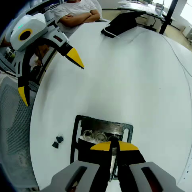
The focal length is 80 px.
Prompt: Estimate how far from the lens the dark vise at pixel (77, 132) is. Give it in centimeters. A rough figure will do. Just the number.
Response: 19

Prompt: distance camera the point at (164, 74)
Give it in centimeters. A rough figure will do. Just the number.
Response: 20

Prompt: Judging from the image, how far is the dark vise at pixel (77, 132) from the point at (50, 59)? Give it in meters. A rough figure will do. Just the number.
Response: 1.69

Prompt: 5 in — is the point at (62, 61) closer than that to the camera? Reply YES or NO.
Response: NO

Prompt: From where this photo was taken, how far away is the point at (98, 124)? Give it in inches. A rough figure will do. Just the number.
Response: 6

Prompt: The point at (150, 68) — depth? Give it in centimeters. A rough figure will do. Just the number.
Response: 21

